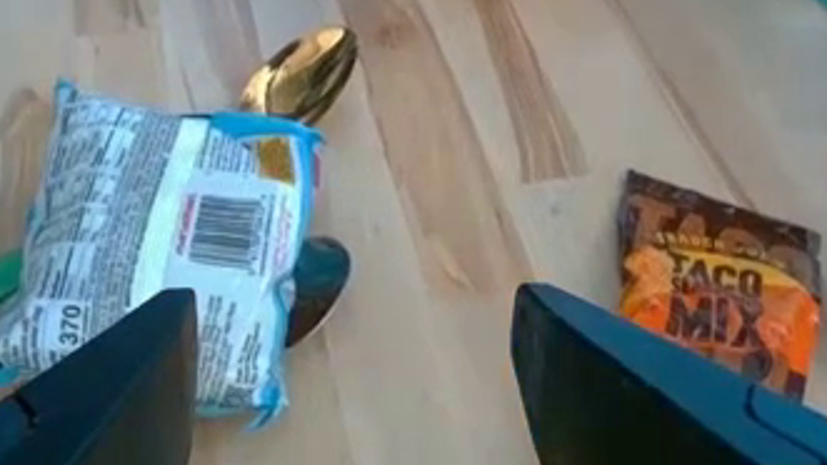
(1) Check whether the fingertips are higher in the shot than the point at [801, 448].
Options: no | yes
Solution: yes
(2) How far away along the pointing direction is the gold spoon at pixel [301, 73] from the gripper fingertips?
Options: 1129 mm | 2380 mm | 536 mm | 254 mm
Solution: 254 mm
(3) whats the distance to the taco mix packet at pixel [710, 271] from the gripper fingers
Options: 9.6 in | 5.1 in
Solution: 9.6 in
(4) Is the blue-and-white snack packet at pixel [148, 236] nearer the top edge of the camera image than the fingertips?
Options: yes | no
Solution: yes
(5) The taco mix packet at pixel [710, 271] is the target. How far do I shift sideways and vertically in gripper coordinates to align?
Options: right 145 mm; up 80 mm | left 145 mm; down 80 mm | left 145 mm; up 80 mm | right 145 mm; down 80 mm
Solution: right 145 mm; down 80 mm
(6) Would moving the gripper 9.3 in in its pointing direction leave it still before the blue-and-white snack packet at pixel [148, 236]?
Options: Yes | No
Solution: No
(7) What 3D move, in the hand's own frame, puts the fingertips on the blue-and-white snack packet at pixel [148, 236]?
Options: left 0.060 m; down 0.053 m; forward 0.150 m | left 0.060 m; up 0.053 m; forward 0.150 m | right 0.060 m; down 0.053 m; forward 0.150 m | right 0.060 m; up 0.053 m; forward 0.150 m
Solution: left 0.060 m; down 0.053 m; forward 0.150 m
